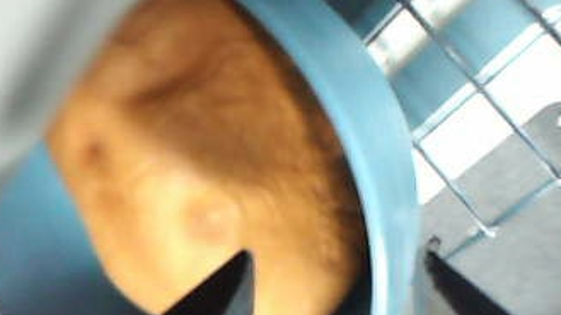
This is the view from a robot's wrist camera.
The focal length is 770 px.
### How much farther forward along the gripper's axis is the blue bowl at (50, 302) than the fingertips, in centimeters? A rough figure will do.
About 5 centimeters.

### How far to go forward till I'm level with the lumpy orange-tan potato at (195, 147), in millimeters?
Still 23 millimeters.

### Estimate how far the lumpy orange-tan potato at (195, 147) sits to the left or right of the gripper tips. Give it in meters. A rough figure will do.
About 0.03 meters left.

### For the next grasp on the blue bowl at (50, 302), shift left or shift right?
Left, judging by the image.

